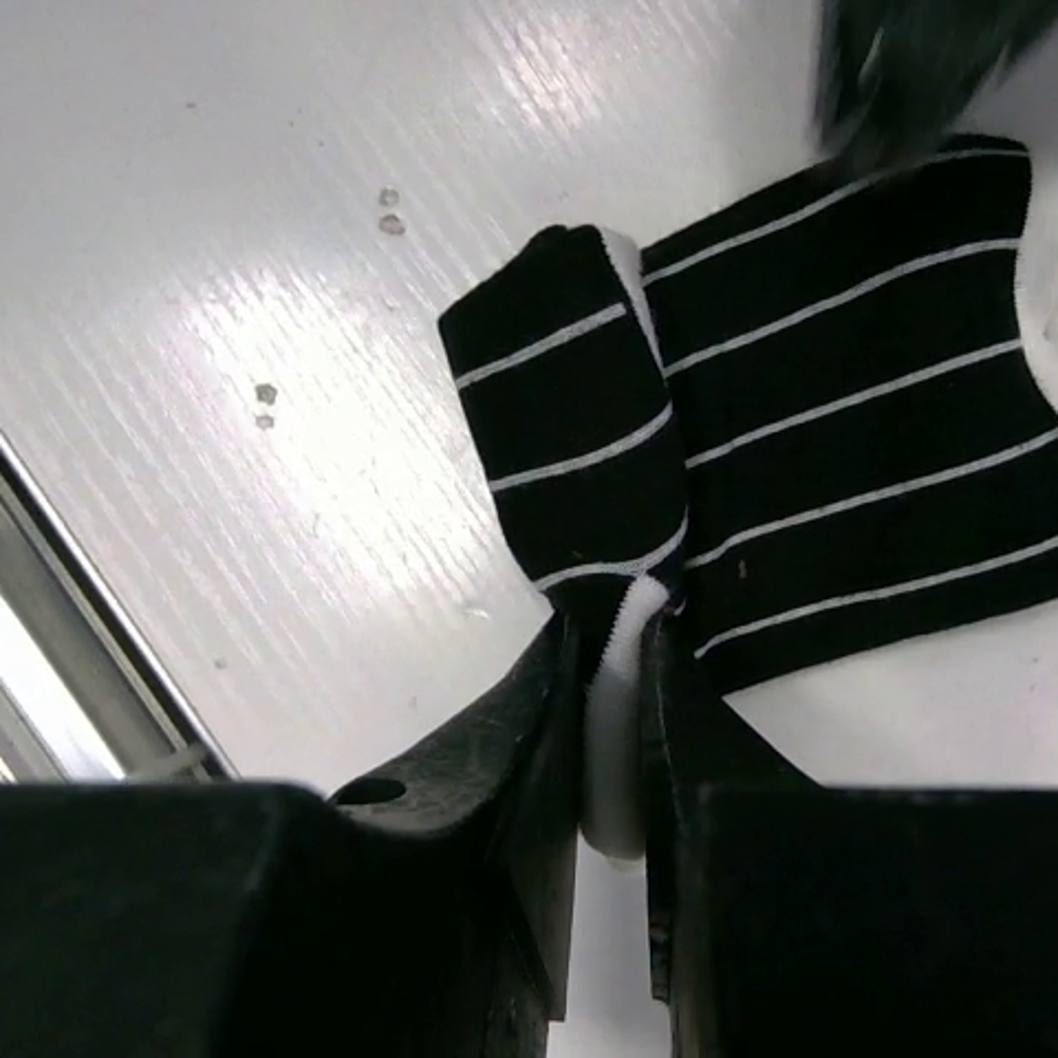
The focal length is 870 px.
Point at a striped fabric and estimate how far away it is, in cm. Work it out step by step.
Location: (812, 435)
Edge pixels: (496, 501), (1022, 352)
Size in pixels = sqrt((1022 - 496)**2 + (501 - 352)**2) = 547 px
Actual size ~ 9.8 cm
Depth = focal length * actual size / size in pixels = 870 * 9.8 / 547 = 15.6 cm
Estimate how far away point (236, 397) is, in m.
0.160
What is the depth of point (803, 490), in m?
0.155
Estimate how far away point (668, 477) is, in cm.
14.4
